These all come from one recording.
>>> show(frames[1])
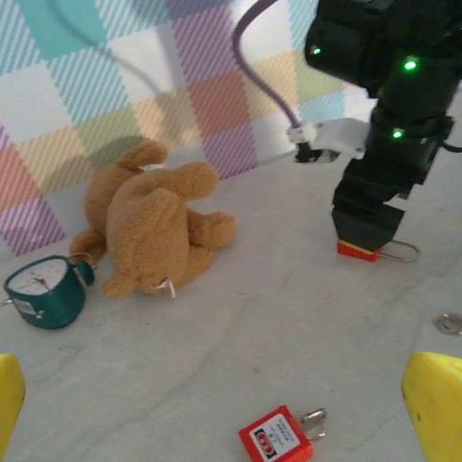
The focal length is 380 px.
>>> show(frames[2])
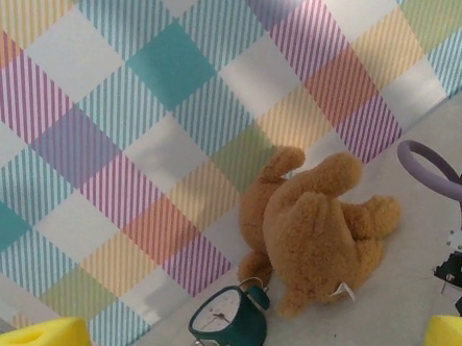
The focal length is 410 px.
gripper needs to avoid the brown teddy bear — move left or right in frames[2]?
left
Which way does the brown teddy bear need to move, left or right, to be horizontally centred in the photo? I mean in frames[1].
right
